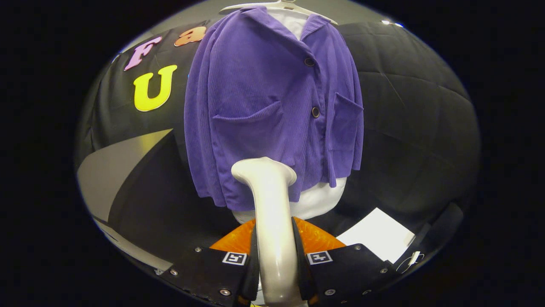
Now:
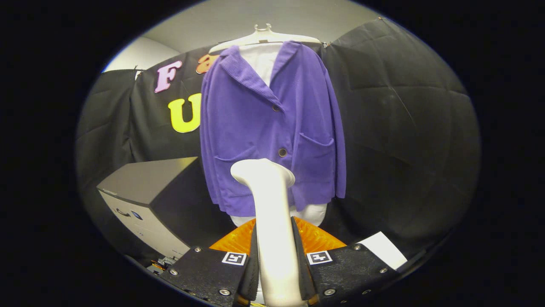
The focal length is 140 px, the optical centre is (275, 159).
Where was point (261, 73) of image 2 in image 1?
[290, 30]
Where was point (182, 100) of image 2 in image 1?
[150, 74]
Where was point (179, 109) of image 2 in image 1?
[146, 84]
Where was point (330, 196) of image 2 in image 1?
[350, 168]
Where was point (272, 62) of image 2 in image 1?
[301, 25]
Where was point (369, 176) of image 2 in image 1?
hidden
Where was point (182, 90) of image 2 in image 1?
[153, 64]
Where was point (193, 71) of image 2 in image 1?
[170, 44]
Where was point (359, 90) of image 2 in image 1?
hidden
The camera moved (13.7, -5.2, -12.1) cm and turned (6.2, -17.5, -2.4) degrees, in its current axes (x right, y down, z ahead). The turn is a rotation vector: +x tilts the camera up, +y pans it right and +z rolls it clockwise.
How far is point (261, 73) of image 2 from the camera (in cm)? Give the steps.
Same point in image 1: (290, 30)
Lens distortion: too large to triangulate
Depth ≈ 30.7 cm
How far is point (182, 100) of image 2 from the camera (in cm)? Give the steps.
Same point in image 1: (150, 74)
Lens distortion: too large to triangulate
Depth ≈ 77.8 cm
